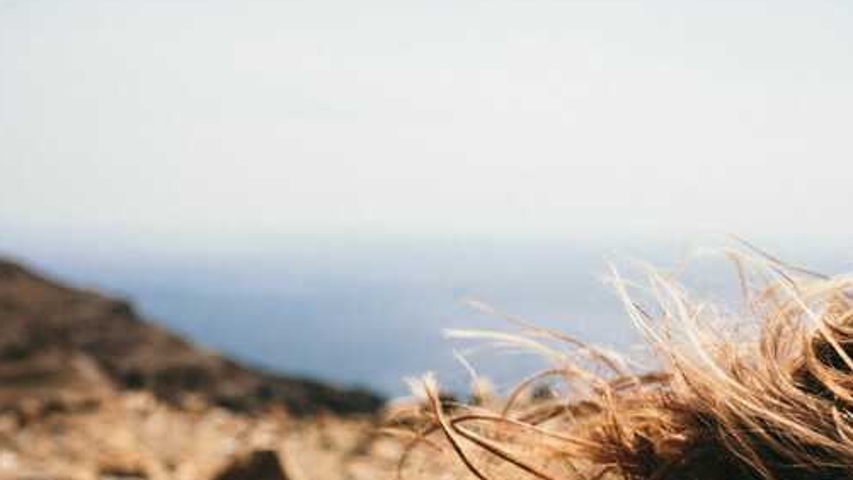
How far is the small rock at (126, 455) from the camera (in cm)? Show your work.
Edge pixels: (97, 462), (148, 463)
Physical size ≈ 28.8 cm
Apparent size = √((148 − 97)² + (463 − 462)²) = 51 px
Focal length ≈ 660 px
Depth = focal length × physical size / apparent size = 660 × 28.8 / 51 = 372.7 cm
